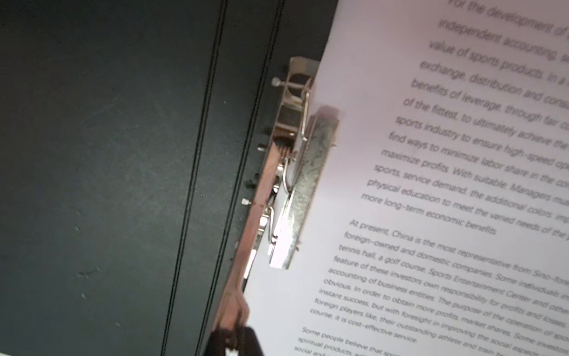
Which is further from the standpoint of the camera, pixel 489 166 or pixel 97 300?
pixel 97 300

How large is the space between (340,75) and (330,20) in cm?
1.9

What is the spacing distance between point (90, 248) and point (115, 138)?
0.201ft

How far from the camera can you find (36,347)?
0.585 feet

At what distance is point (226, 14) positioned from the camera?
0.360 ft

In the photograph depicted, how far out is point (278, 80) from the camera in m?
0.121

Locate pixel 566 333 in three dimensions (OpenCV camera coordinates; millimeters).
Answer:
(134, 70, 181)

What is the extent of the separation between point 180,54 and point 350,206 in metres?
0.093

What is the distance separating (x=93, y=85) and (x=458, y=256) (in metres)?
0.174

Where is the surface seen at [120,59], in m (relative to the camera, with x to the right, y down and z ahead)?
(-0.065, -0.044, 0.113)

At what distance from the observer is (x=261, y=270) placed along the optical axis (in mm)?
158

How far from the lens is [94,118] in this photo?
0.121m

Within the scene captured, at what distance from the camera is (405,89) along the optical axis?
126mm

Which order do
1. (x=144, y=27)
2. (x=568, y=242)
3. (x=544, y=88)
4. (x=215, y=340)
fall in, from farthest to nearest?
(x=568, y=242) → (x=544, y=88) → (x=144, y=27) → (x=215, y=340)

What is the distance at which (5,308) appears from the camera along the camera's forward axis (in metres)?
0.164

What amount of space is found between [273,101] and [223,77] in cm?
2.1

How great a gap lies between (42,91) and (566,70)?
19.8cm

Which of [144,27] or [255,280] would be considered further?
[255,280]

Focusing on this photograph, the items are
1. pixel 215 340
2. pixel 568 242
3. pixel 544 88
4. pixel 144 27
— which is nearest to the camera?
pixel 215 340

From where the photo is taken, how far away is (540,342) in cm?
18.3

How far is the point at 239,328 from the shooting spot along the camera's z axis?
0.093 meters

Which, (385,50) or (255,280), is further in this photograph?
(255,280)

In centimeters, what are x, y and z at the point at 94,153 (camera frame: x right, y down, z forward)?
(-8.5, -1.0, 12.8)
